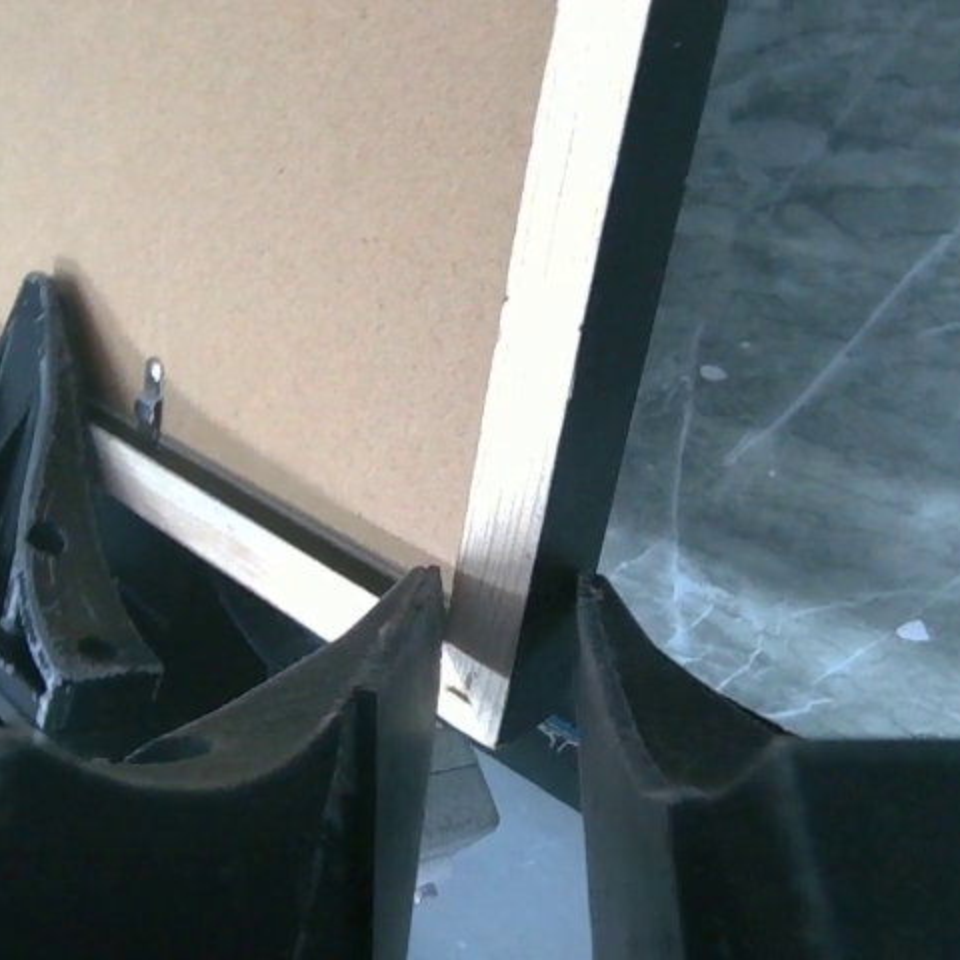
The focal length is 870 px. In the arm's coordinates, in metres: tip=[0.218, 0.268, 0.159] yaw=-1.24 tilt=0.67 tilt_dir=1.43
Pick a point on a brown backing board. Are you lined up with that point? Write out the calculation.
Brown backing board: pixel (247, 159)
Spot straight below the gripper: (508, 584)
Gap right in the image ≈ -0.086 m
Gap up in the image ≈ 0.055 m
Image right, in the arm's axes = (cos(yaw), sin(yaw)) = (cos(-1.24), sin(-1.24)) = (0.325, -0.946)
Image up, in the arm's axes = (-sin(yaw), cos(yaw)) = (0.946, 0.325)
Move = gap right · image right + gap up · image up = -0.086 · (0.325, -0.946) + 0.055 · (0.946, 0.325) = (0.024, 0.099) m
Target = tip + move = (0.218, 0.268) + (0.024, 0.099) = (0.242, 0.367) m
Distance to move = √(0.024² + 0.099²) = 0.102 m
Lined up (within 0.02 m)? 0.102 ≥ 0.02, so no
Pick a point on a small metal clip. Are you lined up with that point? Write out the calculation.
Small metal clip: pixel (147, 405)
Spot straight below the gripper: (508, 584)
Gap right in the image ≈ -0.115 m
Gap up in the image ≈ -0.003 m
Image right, in the arm's axes = (cos(yaw), sin(yaw)) = (cos(-1.24), sin(-1.24)) = (0.325, -0.946)
Image up, in the arm's axes = (-sin(yaw), cos(yaw)) = (0.946, 0.325)
Move = gap right · image right + gap up · image up = -0.115 · (0.325, -0.946) + (-0.003) · (0.946, 0.325) = (-0.040, 0.108) m
Target = tip + move = (0.218, 0.268) + (-0.040, 0.108) = (0.178, 0.376) m
Distance to move = √((-0.040)² + 0.108²) = 0.115 m
Lined up (within 0.02 m)? 0.115 ≥ 0.02, so no
